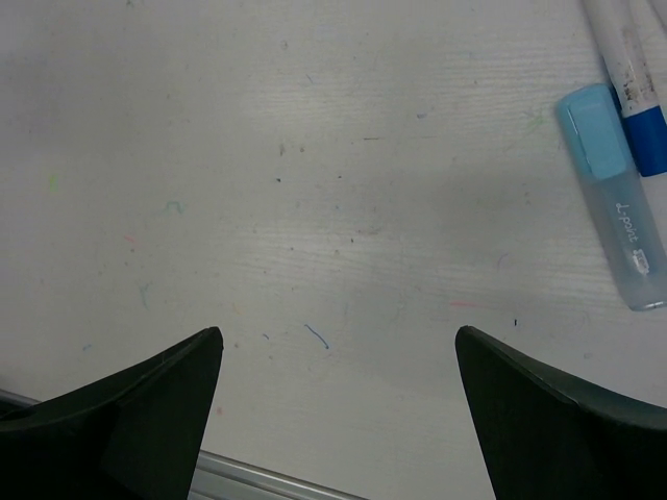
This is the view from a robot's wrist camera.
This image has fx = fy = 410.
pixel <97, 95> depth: 322 mm
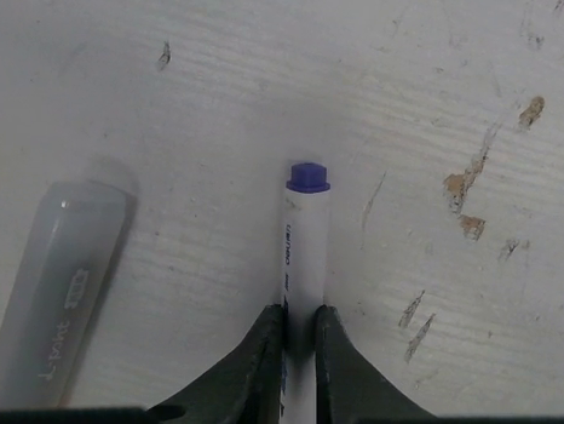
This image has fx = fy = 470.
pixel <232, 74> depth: 135 mm
